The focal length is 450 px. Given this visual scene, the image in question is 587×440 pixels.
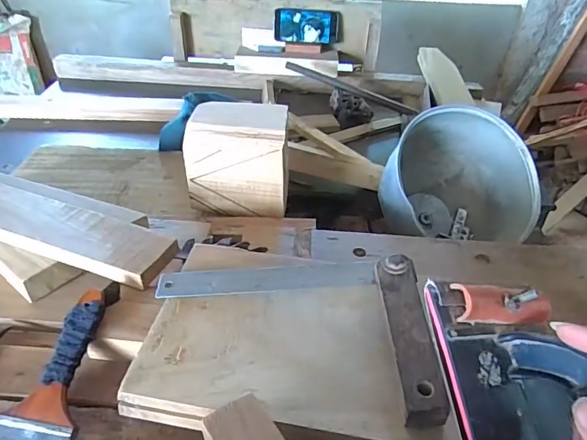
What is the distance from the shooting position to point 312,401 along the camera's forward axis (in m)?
0.352

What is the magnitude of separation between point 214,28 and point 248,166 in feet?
2.602

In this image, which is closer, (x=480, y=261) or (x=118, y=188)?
(x=480, y=261)

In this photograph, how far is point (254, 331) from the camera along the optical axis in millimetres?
405

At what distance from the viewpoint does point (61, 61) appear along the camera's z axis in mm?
1282

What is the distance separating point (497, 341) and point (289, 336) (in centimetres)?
18.5

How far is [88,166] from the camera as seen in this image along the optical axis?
2.622 feet

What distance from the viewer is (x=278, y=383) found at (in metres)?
0.363

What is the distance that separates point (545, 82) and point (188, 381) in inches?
108.83

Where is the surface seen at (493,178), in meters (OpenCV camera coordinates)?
(0.356, -0.074, 0.803)

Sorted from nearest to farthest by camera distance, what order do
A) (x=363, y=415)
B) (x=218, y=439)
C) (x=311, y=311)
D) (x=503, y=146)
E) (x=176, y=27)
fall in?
(x=218, y=439) → (x=363, y=415) → (x=311, y=311) → (x=503, y=146) → (x=176, y=27)

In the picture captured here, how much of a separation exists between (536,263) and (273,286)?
36.3 cm

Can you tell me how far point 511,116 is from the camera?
2.507m

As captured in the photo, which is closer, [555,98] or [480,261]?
[480,261]

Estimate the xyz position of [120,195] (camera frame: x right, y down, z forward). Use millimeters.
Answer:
(-287, -41, 750)

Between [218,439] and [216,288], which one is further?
[216,288]

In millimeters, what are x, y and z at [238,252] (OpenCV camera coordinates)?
(-60, 35, 487)

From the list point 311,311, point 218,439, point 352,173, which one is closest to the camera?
point 218,439

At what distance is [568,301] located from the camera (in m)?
0.541

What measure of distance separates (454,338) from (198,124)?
1.587ft

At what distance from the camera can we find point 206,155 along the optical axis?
0.631 metres

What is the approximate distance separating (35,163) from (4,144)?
19.7cm

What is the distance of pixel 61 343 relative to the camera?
42.0 centimetres
